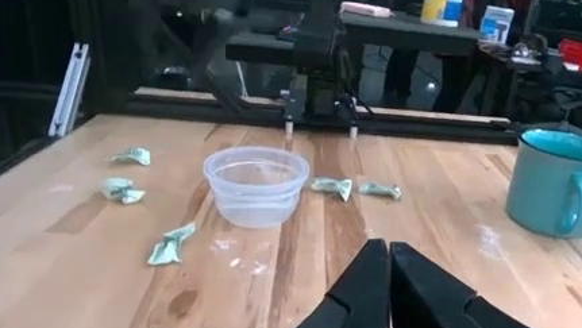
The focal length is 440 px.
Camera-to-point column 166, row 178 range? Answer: 54.2 cm.
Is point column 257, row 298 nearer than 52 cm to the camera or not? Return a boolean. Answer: True
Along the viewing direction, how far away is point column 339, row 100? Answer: 77.1 cm.
